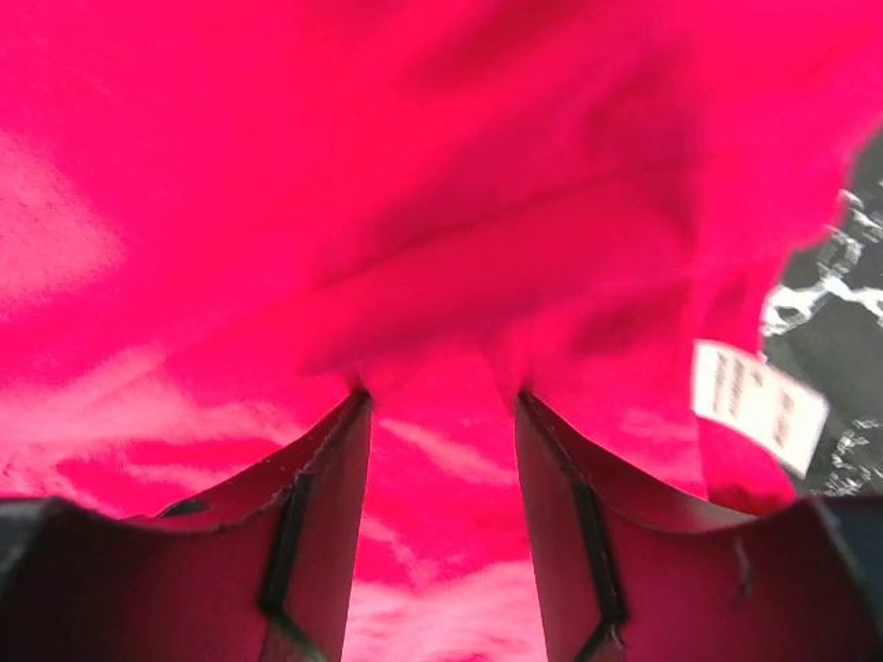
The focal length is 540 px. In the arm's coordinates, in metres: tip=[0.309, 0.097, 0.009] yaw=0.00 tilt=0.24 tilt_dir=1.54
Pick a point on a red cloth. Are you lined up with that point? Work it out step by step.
Red cloth: at (449, 206)
Where the gripper would land: (440, 407)
Offset right in the picture ~ 0.003 m
Offset up in the picture ~ 0.057 m
Picture right, in the arm's axes = (cos(yaw), sin(yaw)) = (cos(0.00), sin(0.00)) = (1.000, 0.000)
Picture up, in the arm's axes = (-sin(yaw), cos(yaw)) = (0.000, 1.000)
Move = offset right * picture right + offset up * picture up = 0.003 * (1.000, 0.000) + 0.057 * (0.000, 1.000) = (0.003, 0.057) m
Goal = tip + move = (0.309, 0.097) + (0.003, 0.057) = (0.312, 0.154) m
Distance to move = sqrt(0.003**2 + 0.057**2) = 0.057 m
Lined up (within 0.02 m)? 0.057 >= 0.02, so no
